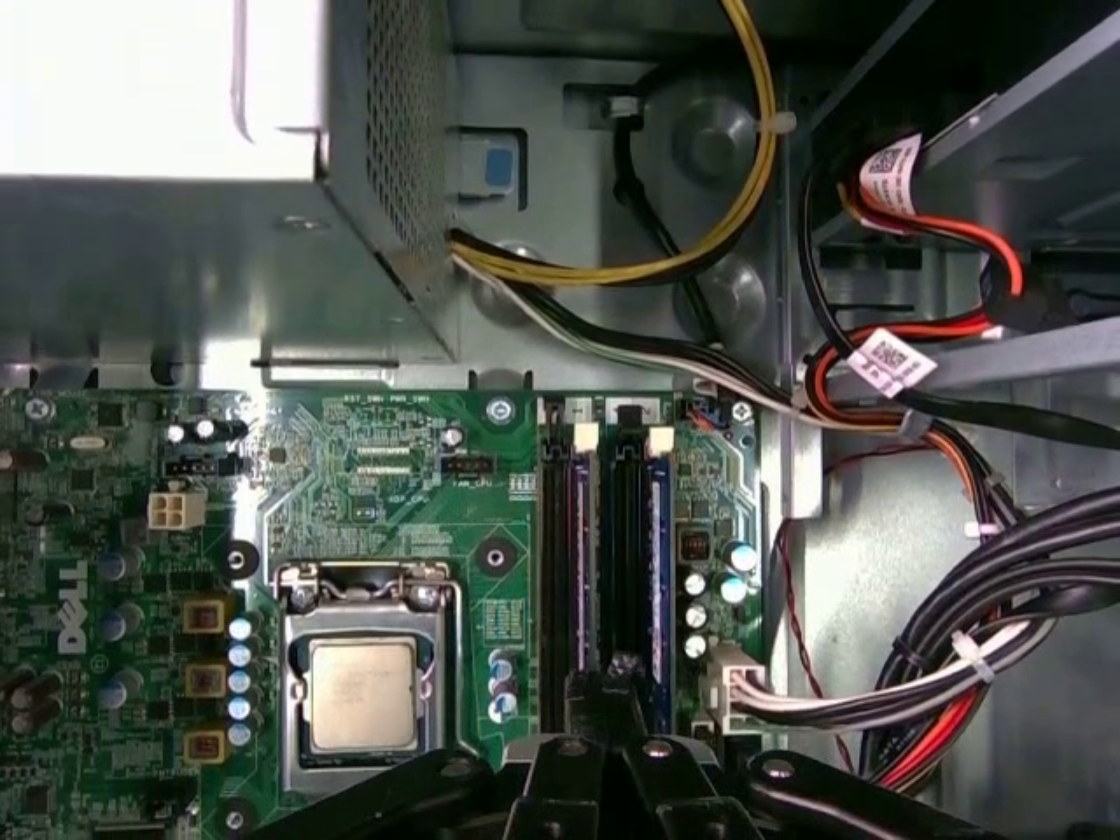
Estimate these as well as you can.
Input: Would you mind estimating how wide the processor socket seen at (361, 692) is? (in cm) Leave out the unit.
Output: 3.0
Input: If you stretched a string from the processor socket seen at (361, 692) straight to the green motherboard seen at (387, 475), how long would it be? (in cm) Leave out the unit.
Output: 6.3
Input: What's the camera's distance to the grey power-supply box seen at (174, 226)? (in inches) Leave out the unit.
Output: 3.1
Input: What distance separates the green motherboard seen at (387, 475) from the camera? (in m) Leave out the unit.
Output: 0.206
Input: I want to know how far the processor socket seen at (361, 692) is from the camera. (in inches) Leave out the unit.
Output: 7.8
